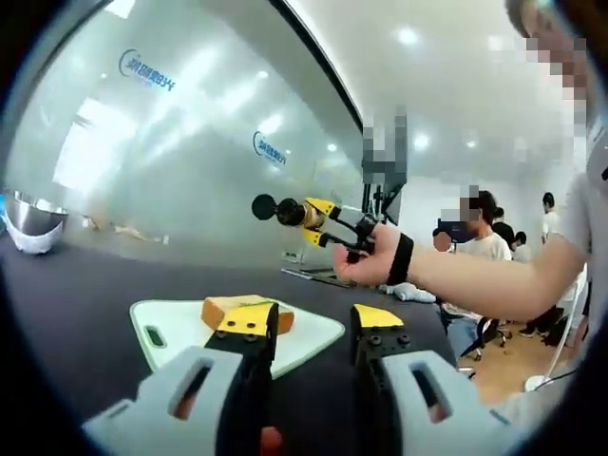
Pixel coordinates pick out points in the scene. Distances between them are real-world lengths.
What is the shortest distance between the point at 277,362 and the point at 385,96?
6.823 ft

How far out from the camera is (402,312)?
16.73 inches

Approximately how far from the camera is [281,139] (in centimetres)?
93.5

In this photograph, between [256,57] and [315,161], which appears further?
[315,161]

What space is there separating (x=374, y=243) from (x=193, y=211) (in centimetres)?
57.3

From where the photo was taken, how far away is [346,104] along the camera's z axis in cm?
160.1

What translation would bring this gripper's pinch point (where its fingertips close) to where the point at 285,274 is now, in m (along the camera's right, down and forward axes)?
(-0.104, 0.180, 0.728)

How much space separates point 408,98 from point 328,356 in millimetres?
2080

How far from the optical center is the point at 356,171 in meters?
1.86

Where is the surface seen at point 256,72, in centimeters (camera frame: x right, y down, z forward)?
(-24.9, -68.6, 71.8)

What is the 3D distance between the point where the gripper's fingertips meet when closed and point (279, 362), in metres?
0.11

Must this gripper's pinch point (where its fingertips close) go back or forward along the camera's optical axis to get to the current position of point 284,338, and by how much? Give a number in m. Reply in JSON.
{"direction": "forward", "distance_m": 0.107}

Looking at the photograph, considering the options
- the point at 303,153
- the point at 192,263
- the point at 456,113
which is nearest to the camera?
the point at 192,263

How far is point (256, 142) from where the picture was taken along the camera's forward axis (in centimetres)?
79.7

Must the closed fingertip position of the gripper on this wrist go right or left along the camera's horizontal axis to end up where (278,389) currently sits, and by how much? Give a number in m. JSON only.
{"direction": "left", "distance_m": 0.024}

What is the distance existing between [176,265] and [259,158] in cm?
55.7

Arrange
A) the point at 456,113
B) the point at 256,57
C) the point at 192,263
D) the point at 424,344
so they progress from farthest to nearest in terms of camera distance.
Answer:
the point at 456,113 → the point at 256,57 → the point at 192,263 → the point at 424,344

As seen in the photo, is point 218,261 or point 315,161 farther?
point 315,161

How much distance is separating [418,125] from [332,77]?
1146 mm

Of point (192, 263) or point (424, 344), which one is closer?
point (424, 344)

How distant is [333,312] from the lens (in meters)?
0.39

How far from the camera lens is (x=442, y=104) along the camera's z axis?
4.560 ft

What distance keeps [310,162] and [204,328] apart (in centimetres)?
109.5

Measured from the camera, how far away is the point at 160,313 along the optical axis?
19.0cm

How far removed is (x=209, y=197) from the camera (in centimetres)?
64.0

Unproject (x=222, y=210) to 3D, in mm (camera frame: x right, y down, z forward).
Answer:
(-322, -40, 694)

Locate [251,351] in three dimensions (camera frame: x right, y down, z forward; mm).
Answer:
(-22, 48, 60)
